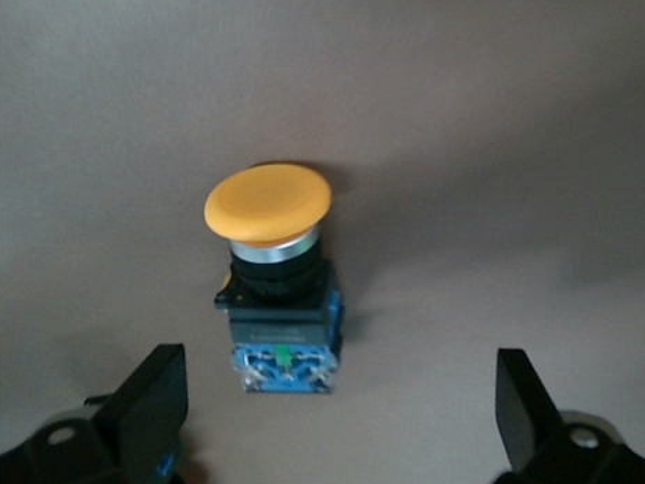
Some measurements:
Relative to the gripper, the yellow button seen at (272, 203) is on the left.
